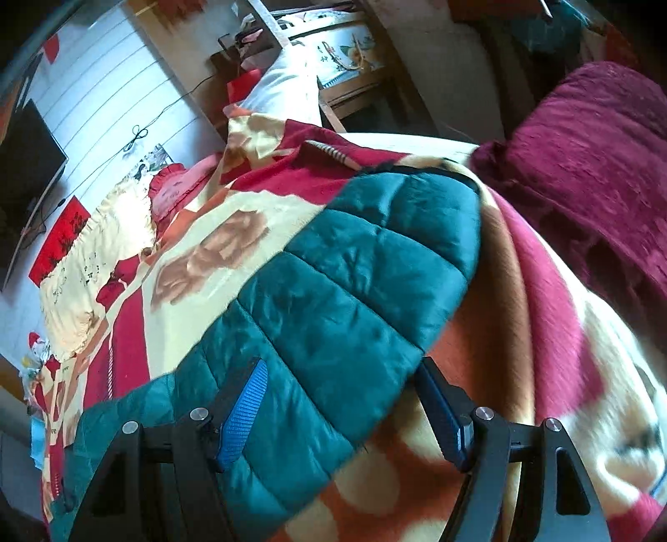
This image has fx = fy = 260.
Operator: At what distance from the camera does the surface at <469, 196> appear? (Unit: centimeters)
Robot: 13.6 cm
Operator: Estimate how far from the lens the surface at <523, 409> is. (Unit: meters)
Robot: 0.082 m
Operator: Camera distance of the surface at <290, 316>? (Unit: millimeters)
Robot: 150 mm
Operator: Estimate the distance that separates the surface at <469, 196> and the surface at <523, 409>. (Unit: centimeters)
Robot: 12.4 cm
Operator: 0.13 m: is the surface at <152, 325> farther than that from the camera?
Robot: Yes
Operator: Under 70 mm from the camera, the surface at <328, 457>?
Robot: No
